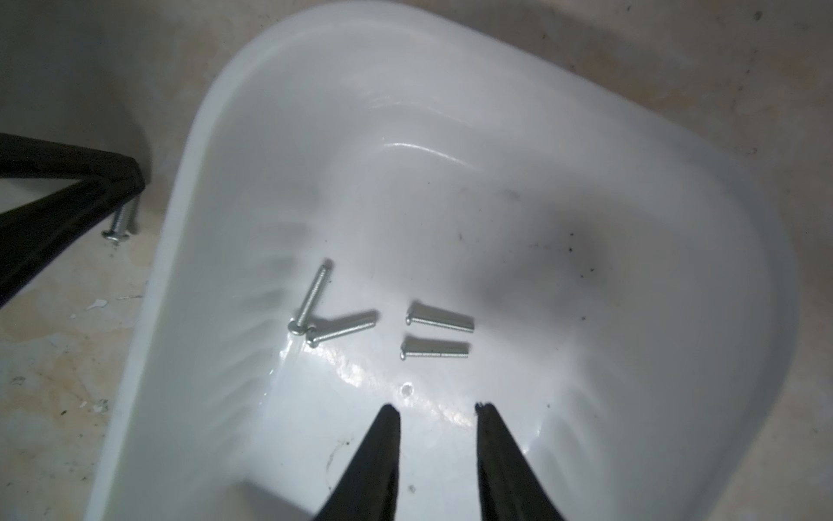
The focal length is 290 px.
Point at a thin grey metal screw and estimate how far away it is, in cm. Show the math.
Position in the image: (299, 324)
Edge pixels: (294, 333), (331, 265)
Apparent size = √((331 - 294)² + (333 - 265)²) = 77 px
Actual size ≈ 3.8 cm
Distance from the camera = focal length × actual size / apparent size = 290 × 3.8 / 77 = 14.3 cm
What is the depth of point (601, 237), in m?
0.132
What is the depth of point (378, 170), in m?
0.135
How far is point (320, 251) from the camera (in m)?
0.141
